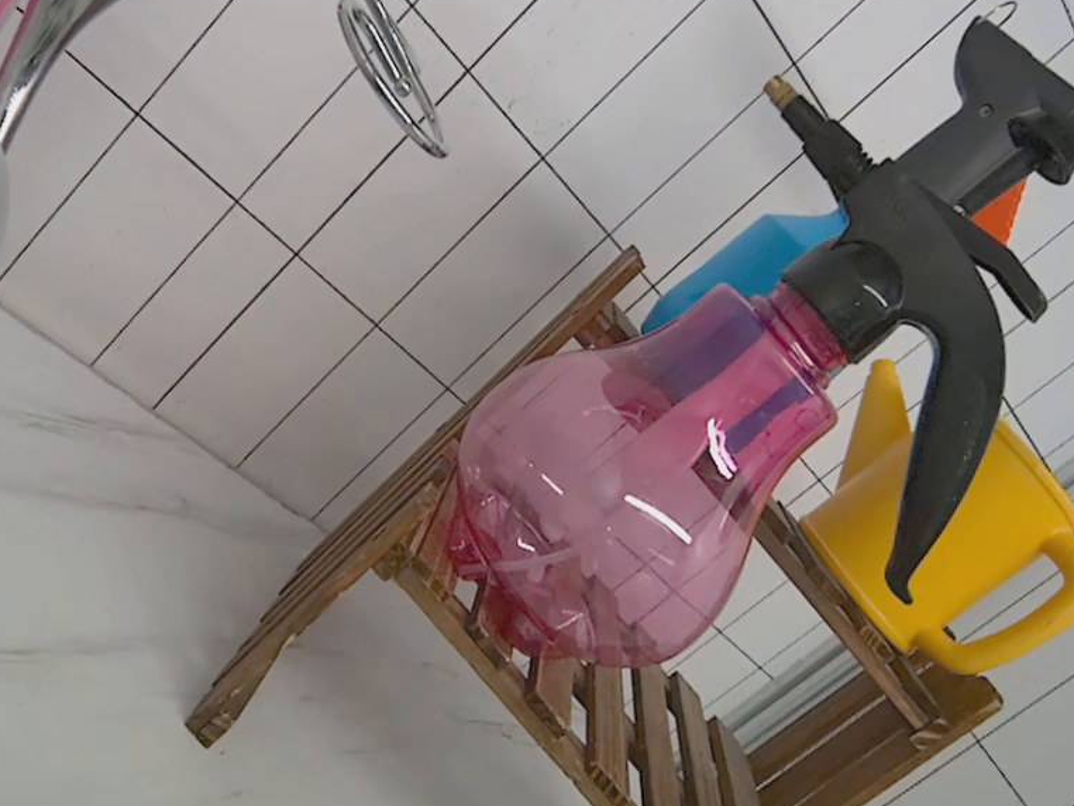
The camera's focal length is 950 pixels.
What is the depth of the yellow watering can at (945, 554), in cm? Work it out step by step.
True span ≈ 12.3 cm
Opposite edges: (897, 644), (1013, 430)
Span in the image = √((1013 − 897)² + (644 − 430)²) = 243 px
Depth = focal length × true span / span in the image = 950 × 12.3 / 243 = 48.1 cm
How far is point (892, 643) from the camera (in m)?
0.524
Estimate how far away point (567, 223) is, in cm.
64.3
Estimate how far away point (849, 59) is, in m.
0.623
